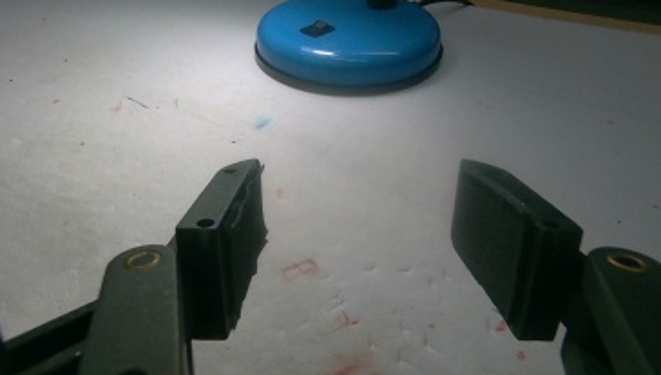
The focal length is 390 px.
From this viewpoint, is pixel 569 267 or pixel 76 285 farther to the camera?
pixel 76 285

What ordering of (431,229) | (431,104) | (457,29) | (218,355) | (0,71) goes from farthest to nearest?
(457,29) → (0,71) → (431,104) → (431,229) → (218,355)

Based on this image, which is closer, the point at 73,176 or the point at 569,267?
the point at 569,267

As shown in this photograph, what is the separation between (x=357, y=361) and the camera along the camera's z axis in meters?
0.129

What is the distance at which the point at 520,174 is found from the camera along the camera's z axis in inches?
7.74

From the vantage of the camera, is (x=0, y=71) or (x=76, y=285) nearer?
(x=76, y=285)

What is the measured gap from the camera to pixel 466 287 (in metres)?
0.150

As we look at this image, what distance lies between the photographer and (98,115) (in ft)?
0.779

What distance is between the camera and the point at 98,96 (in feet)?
0.830

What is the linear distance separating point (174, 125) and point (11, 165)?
8.4cm

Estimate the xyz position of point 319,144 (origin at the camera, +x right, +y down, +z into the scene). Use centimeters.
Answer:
(-0.6, -2.4, 21.6)

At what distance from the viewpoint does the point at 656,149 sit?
0.214 meters

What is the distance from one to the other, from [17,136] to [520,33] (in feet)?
1.232

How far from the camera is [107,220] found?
0.174 meters

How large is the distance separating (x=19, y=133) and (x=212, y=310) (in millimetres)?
225

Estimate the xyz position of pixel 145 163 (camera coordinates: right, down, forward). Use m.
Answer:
(-0.096, -0.012, 0.203)

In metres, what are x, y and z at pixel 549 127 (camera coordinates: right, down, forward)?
(0.128, -0.035, 0.229)

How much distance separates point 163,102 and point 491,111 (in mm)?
206

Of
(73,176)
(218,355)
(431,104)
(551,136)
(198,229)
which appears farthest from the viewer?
(431,104)

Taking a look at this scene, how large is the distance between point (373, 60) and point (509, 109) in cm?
9.0

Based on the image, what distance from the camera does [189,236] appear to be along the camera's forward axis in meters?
0.070

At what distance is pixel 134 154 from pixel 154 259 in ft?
0.531

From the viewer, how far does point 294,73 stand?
0.849 feet
